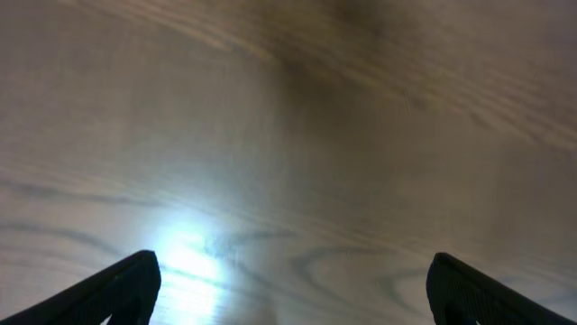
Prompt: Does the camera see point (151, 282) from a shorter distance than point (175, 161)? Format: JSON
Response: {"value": true}

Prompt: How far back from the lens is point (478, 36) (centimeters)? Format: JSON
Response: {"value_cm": 35.9}

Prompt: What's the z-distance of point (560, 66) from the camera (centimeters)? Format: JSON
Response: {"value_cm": 37.7}

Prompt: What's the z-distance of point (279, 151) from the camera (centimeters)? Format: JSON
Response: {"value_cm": 33.2}

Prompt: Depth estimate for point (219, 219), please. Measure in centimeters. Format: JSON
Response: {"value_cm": 32.7}

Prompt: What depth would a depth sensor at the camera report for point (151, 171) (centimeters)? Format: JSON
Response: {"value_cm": 31.4}

